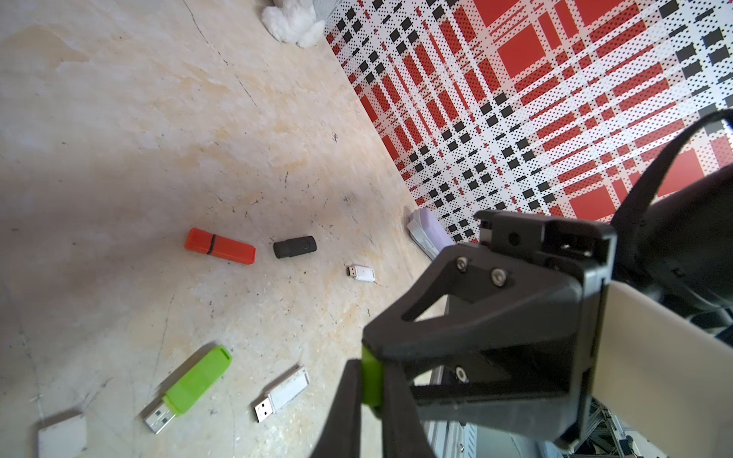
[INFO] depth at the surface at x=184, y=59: 28.0 centimetres
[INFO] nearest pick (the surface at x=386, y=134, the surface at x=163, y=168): the surface at x=163, y=168
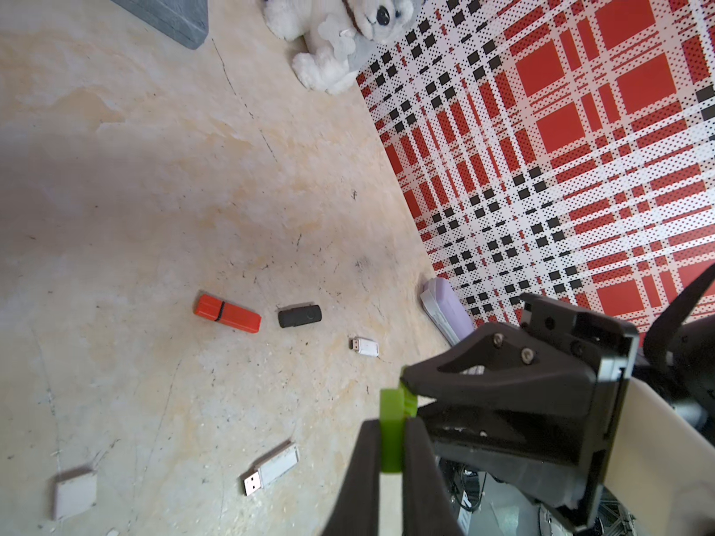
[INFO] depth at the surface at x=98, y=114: 26.1 centimetres
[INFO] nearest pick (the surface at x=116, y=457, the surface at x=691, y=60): the surface at x=116, y=457
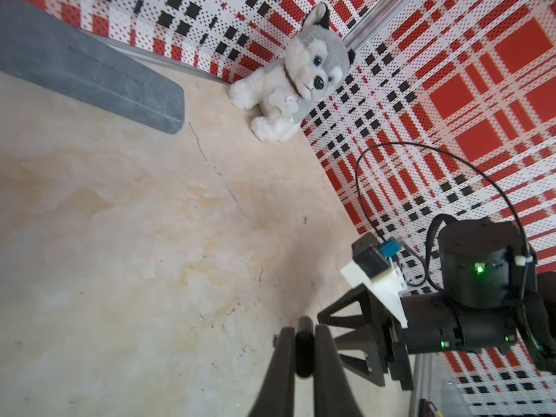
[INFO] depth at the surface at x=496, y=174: 48.4 centimetres
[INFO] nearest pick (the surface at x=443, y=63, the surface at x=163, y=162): the surface at x=163, y=162
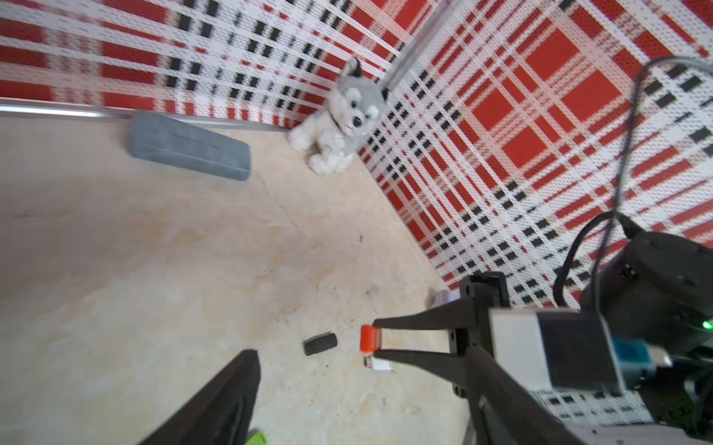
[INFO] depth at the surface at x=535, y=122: 57.9 centimetres
